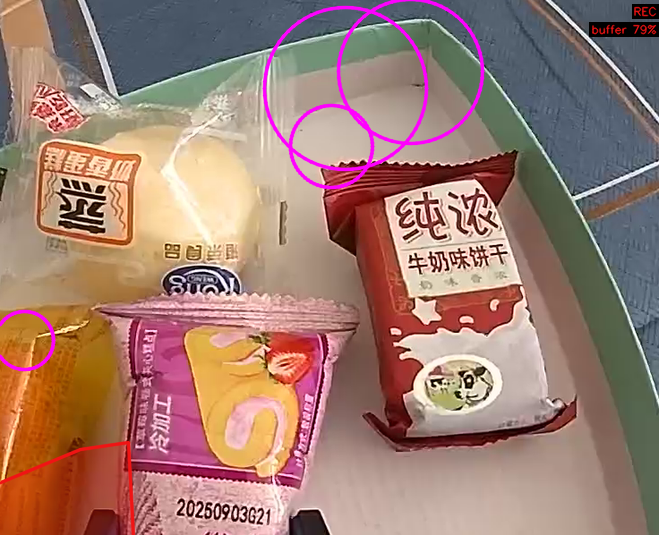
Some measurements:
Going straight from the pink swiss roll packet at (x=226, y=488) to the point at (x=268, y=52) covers 13.7 centimetres.
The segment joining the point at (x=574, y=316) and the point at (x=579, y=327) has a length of 0.4 centimetres.
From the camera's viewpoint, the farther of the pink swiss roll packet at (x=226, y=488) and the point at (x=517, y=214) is the point at (x=517, y=214).
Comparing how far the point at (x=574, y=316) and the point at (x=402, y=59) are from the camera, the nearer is the point at (x=574, y=316).
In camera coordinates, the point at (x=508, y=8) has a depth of 22.3 centimetres.
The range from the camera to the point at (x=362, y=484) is 13.8 centimetres.
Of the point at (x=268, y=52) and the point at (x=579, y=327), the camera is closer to the point at (x=579, y=327).
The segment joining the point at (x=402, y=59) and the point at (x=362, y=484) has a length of 14.2 centimetres.
